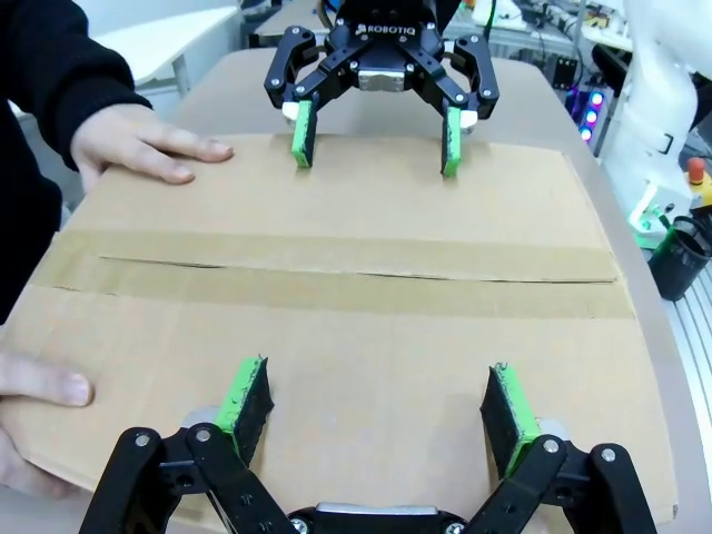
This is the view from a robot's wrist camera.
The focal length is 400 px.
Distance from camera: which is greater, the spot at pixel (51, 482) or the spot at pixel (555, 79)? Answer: spot at pixel (555, 79)
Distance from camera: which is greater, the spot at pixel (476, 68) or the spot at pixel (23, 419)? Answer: spot at pixel (476, 68)
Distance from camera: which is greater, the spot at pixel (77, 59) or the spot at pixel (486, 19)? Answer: spot at pixel (486, 19)
